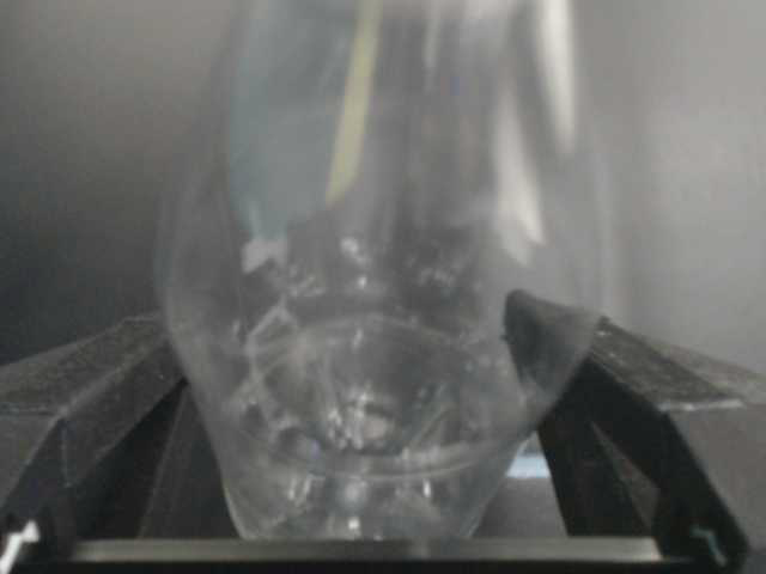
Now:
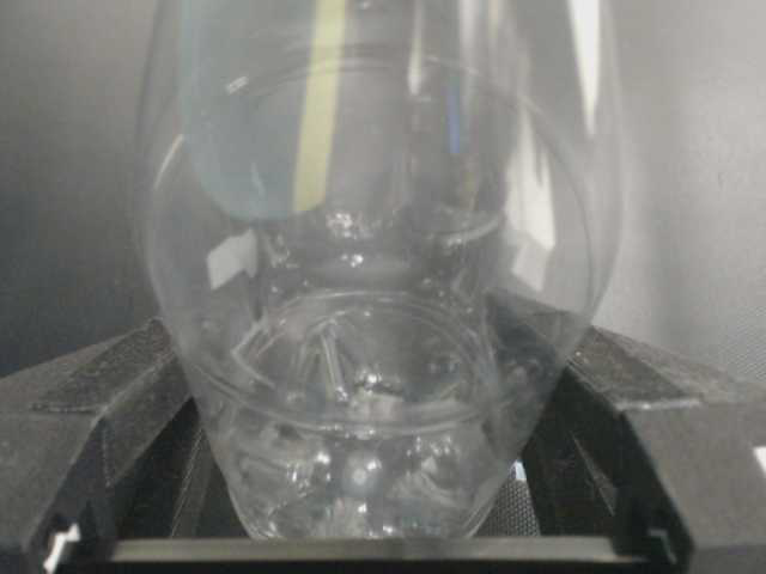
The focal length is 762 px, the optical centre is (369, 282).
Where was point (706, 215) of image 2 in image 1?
[684, 291]
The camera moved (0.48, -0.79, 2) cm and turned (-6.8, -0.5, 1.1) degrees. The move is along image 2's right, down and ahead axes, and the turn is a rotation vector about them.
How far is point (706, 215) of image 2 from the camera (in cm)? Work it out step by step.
In image 1: (684, 291)
Lens distortion: small
Without the rotation = (684, 291) rotated by (6.8, 0.5, -1.1) degrees = (693, 194)
Parallax in y = 194 - 215 = -21 px
Pixels from centre = 194 - 282 = -88 px
Depth = (focal length · move down - pixels from centre · move ahead) / parallax = (762 · (-0.79) - (-88) · 2) / (-21) = (-601.98 - (-176)) / (-21) = -425.98 / (-21) = 20.3 cm
